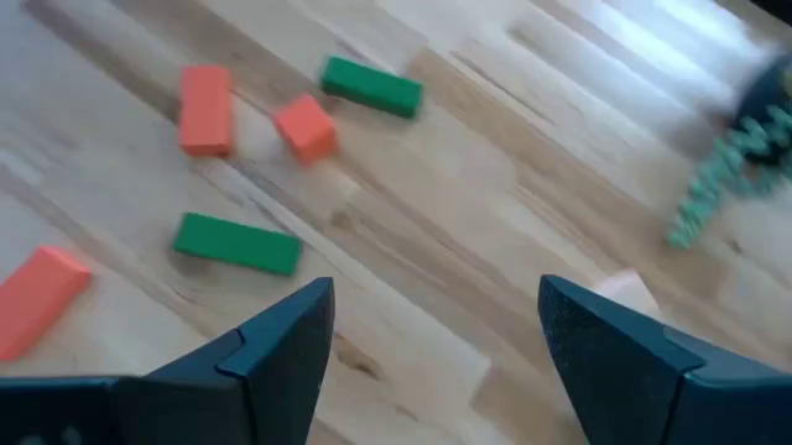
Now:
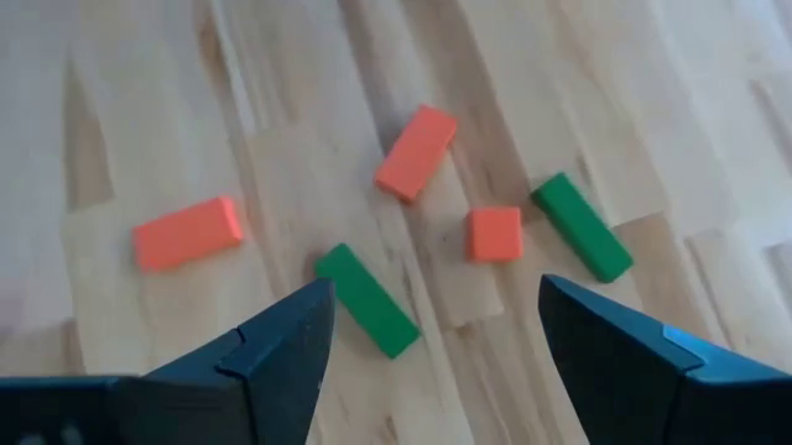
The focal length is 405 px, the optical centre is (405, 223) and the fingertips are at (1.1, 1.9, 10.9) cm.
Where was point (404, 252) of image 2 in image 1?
[248, 192]
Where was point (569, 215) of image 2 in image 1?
[356, 81]
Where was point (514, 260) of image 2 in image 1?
[335, 137]
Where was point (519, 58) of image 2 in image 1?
out of view
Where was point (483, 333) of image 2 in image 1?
[356, 211]
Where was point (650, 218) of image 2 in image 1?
[418, 53]
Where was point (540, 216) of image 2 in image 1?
[338, 100]
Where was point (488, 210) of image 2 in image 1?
[288, 113]
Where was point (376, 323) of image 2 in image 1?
[258, 256]
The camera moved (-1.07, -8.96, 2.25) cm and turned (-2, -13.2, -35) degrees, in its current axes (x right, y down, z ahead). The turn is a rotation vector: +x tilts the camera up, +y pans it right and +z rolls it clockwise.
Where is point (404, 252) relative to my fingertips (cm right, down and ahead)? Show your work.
Match in image 1: (248, 192)
Lens distortion: small
Without the rotation = (248, 192) rotated by (2, 13.2, 35) degrees = (389, 126)
Disparity in y = 126 − 252 = -126 px
Pixels from centre = 126 − 223 = -97 px
Depth = (focal length × move down − pixels from centre × move ahead) / disparity = (405 × (-8.96) − (-97) × 2.25) / (-126) = (-3628.8 − (-218.25)) / (-126) = -3410.55 / (-126) = 27.1 cm
Right of the camera = (x − centre x) × depth / focal length = (404 − 405) × 27.1 / 405 = -0.1 cm
Down from the camera = (y − centre y) × depth / focal length = (252 − 223) × 27.1 / 405 = 1.9 cm
From the fingertips = (right, down, depth) − fingertips = (-0.1, 1.9, 27.1) − (1.1, 1.9, 10.9) = (-1.2, 0.0, 16.2) cm
Between the fingers? no
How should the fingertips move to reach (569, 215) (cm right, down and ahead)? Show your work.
Match in image 1: (356, 81)
Lens distortion: small
Without the rotation = (356, 81) rotated by (2, 13.2, 35) degrees = (542, 88)
Disparity in y = 88 − 215 = -127 px
Pixels from centre = 88 − 223 = -135 px
Depth = (focal length × move down − pixels from centre × move ahead) / disparity = (405 × (-8.96) − (-135) × 2.25) / (-127) = (-3628.8 − (-303.75)) / (-127) = -3325.05 / (-127) = 26.2 cm
Right of the camera = (x − centre x) × depth / focal length = (569 − 405) × 26.2 / 405 = 10.6 cm
Down from the camera = (y − centre y) × depth / focal length = (215 − 223) × 26.2 / 405 = -0.5 cm
From the fingertips = (right, down, depth) − fingertips = (10.6, -0.5, 26.2) − (1.1, 1.9, 10.9) = (9.5, -2.4, 15.3) cm
Between the fingers? no
